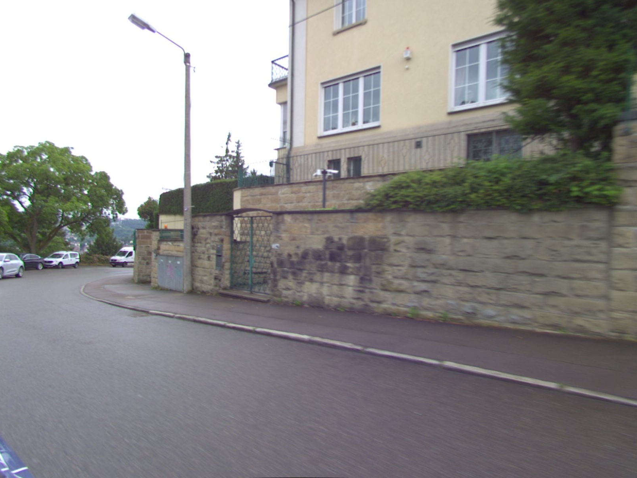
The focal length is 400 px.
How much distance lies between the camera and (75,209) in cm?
4021

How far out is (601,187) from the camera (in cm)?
609

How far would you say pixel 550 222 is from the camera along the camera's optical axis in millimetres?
6716

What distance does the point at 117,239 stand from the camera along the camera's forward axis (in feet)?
210

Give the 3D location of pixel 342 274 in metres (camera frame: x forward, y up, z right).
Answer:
(9.24, -0.80, 0.56)

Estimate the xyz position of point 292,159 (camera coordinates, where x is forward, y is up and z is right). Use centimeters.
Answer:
(1657, 324, -112)

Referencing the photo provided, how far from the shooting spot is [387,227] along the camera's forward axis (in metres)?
8.56

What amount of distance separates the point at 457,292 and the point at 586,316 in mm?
2010

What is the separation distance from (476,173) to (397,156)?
20.9ft

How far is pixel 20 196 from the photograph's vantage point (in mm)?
41453

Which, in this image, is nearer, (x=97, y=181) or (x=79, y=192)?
(x=97, y=181)

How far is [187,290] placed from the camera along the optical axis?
13.2m

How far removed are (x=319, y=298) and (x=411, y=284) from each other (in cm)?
242

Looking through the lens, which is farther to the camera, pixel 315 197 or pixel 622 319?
pixel 315 197

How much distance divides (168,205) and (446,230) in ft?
77.5

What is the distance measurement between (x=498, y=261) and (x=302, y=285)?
4.62m

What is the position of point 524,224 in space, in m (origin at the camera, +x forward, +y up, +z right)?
(6.96, 0.24, 3.52)

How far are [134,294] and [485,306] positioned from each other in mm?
12043

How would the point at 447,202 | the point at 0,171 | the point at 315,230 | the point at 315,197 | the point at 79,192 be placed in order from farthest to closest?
1. the point at 79,192
2. the point at 0,171
3. the point at 315,197
4. the point at 315,230
5. the point at 447,202

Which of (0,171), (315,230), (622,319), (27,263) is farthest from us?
(0,171)

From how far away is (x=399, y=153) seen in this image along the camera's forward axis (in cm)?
1357

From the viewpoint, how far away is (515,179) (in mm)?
6874
